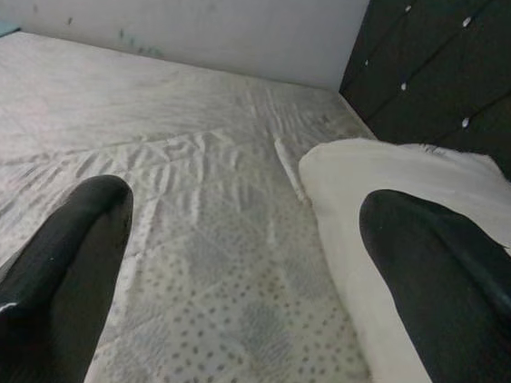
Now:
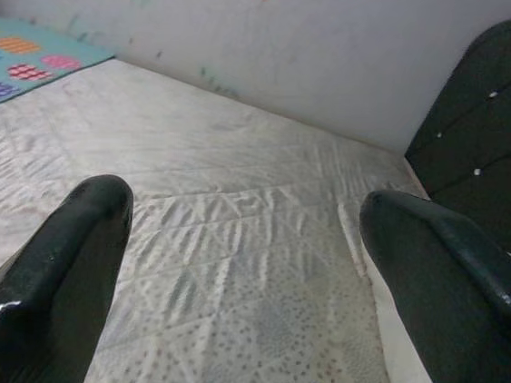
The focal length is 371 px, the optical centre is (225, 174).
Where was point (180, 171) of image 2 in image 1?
[98, 126]
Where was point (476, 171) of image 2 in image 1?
[403, 86]
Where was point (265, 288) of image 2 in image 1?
[197, 221]
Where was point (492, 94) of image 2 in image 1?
[407, 8]
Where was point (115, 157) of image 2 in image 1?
[21, 121]
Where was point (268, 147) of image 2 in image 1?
[197, 97]
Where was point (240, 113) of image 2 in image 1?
[166, 70]
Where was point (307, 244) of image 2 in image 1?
[242, 177]
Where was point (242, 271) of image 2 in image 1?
[171, 209]
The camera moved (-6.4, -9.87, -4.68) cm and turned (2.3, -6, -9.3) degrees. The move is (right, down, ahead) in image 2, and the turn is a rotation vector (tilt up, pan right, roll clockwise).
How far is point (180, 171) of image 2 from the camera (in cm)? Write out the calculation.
In image 1: (98, 126)
Lens distortion: small
Without the rotation = (98, 126) rotated by (-2.3, 6, 9.3) degrees = (148, 126)
Disparity in y = 126 - 171 = -45 px
Pixels from centre = 126 - 174 = -48 px
Depth = (focal length * move down - pixels from centre * move ahead) / disparity = (371 * (-9.87) - (-48) * (-4.68)) / (-45) = (-3661.77 - 224.64) / (-45) = -3886.41 / (-45) = 86.4 cm
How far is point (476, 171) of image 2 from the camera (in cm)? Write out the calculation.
In image 1: (403, 86)
Lens distortion: small
Without the rotation = (403, 86) rotated by (-2.3, 6, 9.3) degrees = (463, 131)
Disparity in y = 131 - 171 = -40 px
Pixels from centre = 131 - 174 = -43 px
Depth = (focal length * move down - pixels from centre * move ahead) / disparity = (371 * (-9.87) - (-43) * (-4.68)) / (-40) = (-3661.77 - 201.24) / (-40) = -3863.01 / (-40) = 96.6 cm
